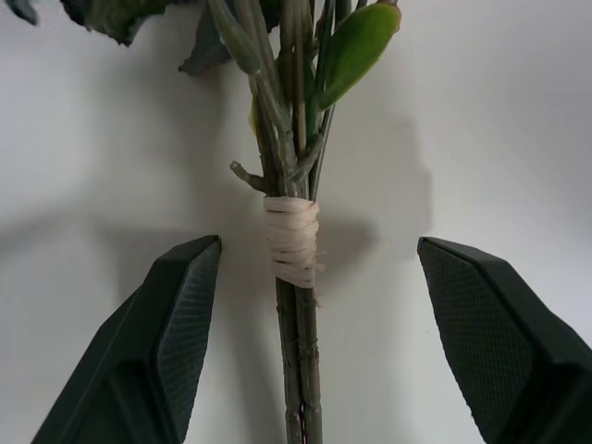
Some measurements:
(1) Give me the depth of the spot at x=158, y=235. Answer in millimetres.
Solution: Around 101 mm.
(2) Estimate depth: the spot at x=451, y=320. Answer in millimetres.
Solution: Looks like 86 mm.
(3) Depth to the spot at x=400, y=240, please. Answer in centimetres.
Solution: Its depth is about 11.1 cm.
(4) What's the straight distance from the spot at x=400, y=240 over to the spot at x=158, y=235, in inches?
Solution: ~2.8 in
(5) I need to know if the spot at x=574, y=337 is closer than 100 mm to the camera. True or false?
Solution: True
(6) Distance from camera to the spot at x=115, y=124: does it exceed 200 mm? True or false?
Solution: False
